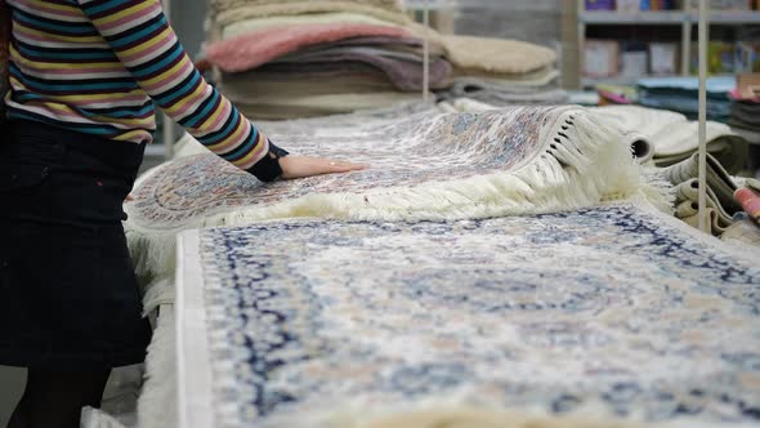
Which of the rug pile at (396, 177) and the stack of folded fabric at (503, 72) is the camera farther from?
The stack of folded fabric
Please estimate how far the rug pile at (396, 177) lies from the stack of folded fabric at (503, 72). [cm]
182 cm
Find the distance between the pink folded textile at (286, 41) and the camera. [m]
4.51 m
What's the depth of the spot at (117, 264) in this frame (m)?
2.91 m
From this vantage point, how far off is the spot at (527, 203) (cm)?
303 cm
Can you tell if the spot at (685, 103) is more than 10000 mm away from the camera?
No
